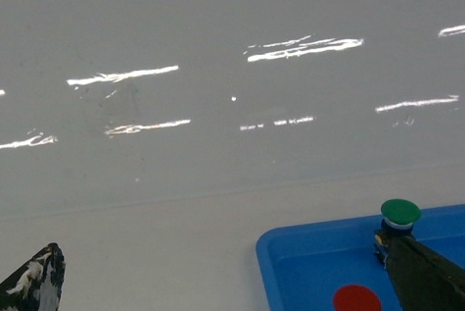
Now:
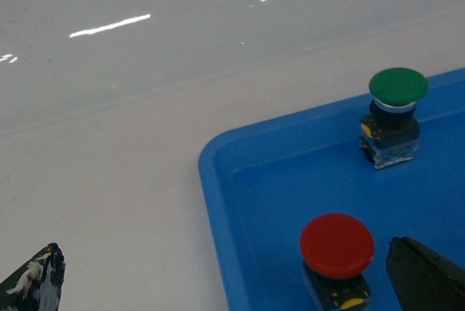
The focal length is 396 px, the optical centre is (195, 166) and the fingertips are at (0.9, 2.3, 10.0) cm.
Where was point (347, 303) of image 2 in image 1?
out of view
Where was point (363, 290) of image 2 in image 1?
out of view
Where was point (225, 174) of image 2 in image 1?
[274, 259]
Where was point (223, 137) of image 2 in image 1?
[275, 232]
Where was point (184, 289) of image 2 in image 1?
out of view
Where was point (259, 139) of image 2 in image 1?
[301, 237]
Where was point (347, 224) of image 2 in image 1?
[363, 290]
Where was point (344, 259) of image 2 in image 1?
out of view
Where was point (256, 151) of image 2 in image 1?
[298, 245]
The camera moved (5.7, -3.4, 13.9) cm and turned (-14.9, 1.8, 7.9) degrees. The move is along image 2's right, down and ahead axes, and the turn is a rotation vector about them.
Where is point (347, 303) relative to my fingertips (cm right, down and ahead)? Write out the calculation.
Match in image 1: out of view, so can't triangulate
Depth by eye ≈ 22.3 cm
Right of the camera = (x - centre x) * depth / focal length = (347 - 195) * 22.3 / 396 = 8.6 cm
Down from the camera = (y - centre y) * depth / focal length = (303 - 166) * 22.3 / 396 = 7.7 cm
From the fingertips = (right, down, depth) - fingertips = (8.6, 7.7, 22.3) - (0.9, 2.3, 10.0) = (7.7, 5.4, 12.3) cm
If I closed now, would that point be between the fingertips? no
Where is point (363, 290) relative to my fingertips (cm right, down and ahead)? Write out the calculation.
Match in image 1: out of view, so can't triangulate
Depth by eye ≈ 22.3 cm
Right of the camera = (x - centre x) * depth / focal length = (363 - 195) * 22.3 / 396 = 9.5 cm
Down from the camera = (y - centre y) * depth / focal length = (290 - 166) * 22.3 / 396 = 7.0 cm
From the fingertips = (right, down, depth) - fingertips = (9.5, 7.0, 22.3) - (0.9, 2.3, 10.0) = (8.6, 4.7, 12.3) cm
If I closed now, would that point be between the fingertips? no
